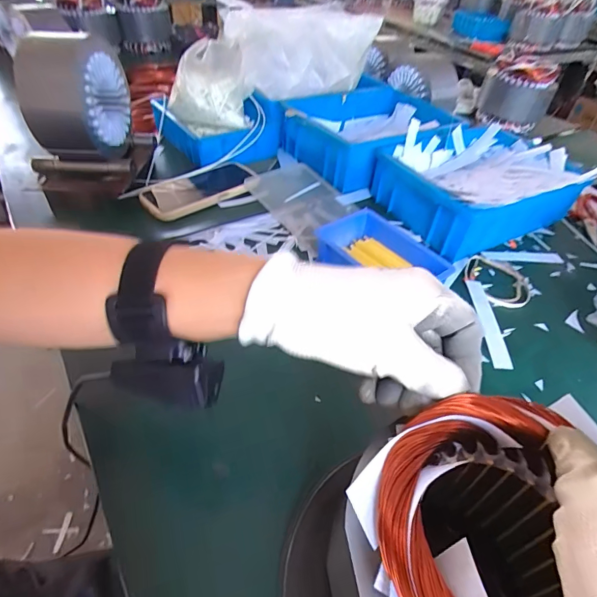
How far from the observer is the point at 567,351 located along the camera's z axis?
43.6 cm

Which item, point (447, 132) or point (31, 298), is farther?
point (447, 132)

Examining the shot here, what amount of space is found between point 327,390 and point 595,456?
0.755 ft

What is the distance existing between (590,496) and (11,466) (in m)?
1.373

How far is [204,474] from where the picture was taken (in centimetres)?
40.2

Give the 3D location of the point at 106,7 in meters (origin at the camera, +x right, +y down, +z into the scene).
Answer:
(-0.519, -0.785, 1.050)

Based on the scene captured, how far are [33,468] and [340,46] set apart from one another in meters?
1.288

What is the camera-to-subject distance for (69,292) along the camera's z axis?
0.259 metres

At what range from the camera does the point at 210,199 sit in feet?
1.878

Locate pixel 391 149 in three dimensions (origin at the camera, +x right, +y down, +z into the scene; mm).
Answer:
(142, -226, 588)

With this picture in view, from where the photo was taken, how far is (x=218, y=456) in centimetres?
40.5

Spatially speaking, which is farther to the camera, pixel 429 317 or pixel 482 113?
pixel 482 113

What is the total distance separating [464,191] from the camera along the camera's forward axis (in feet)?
1.674

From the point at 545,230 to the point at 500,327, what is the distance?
0.268 meters

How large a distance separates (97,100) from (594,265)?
2.389ft

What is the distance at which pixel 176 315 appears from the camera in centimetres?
23.5

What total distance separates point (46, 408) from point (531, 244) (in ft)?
4.483

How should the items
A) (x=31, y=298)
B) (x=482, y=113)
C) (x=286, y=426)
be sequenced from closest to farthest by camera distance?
(x=31, y=298), (x=286, y=426), (x=482, y=113)

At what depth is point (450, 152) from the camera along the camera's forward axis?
2.119 ft

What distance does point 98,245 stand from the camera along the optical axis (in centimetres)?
25.4

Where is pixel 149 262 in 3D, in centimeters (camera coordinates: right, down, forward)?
(-8.7, -2.1, 23.4)

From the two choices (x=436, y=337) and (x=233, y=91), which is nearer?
(x=436, y=337)

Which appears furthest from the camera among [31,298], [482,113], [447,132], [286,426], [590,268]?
[482,113]
